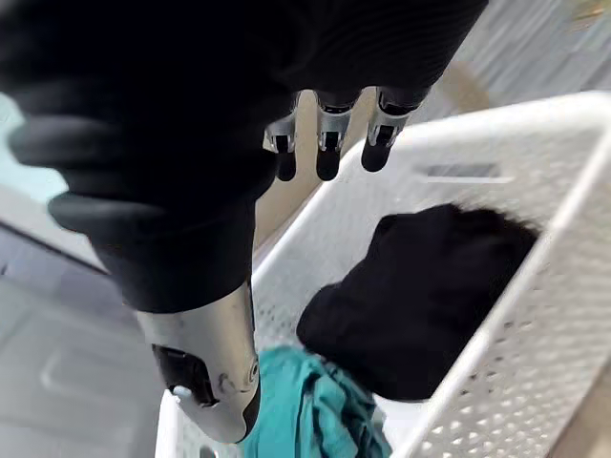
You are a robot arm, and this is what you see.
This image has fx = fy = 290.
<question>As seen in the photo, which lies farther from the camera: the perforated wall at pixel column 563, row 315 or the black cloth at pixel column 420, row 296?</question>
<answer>The black cloth.</answer>
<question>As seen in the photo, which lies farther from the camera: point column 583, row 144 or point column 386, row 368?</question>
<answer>Point column 386, row 368.</answer>
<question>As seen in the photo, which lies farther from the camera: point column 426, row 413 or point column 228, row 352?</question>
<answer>Point column 426, row 413.</answer>
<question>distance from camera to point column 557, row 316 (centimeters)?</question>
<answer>15.8 centimetres.</answer>
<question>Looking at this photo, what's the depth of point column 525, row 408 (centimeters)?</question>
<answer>16.3 centimetres.</answer>
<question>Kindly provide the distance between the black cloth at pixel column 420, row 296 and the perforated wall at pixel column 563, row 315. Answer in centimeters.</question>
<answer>10.3 centimetres.</answer>
